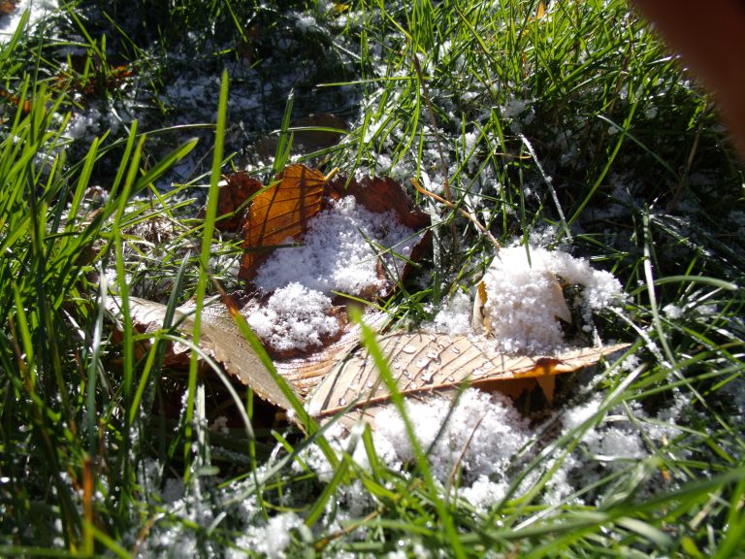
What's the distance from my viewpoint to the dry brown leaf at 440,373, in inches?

8.0 in

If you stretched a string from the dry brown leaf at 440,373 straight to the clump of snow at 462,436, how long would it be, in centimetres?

2.0 cm

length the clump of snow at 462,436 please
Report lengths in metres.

0.044 m

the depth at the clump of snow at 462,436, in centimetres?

19.0 cm

